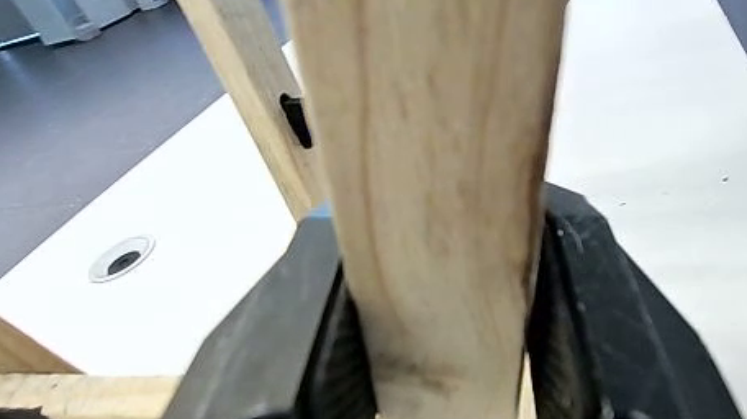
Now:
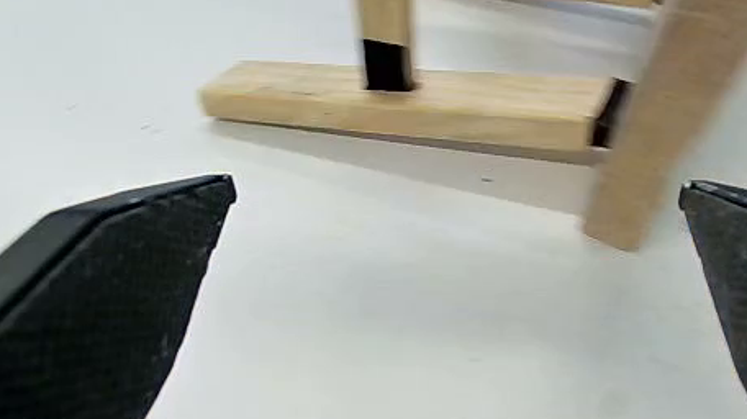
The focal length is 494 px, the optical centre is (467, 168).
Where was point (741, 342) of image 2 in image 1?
on the gripper
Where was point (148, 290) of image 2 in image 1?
on the gripper
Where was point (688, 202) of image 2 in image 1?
on the gripper
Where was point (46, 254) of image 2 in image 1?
on the gripper
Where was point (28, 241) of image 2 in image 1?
on the gripper
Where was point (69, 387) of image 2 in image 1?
on the gripper
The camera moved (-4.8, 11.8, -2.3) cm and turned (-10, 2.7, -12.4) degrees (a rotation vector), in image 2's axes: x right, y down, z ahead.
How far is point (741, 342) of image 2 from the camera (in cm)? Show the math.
In image 1: it moves with the camera, so can't triangulate
Depth by eye ≈ 8.4 cm
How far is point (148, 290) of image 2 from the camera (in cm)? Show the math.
In image 1: it moves with the camera, so can't triangulate
Depth by eye ≈ 7.5 cm
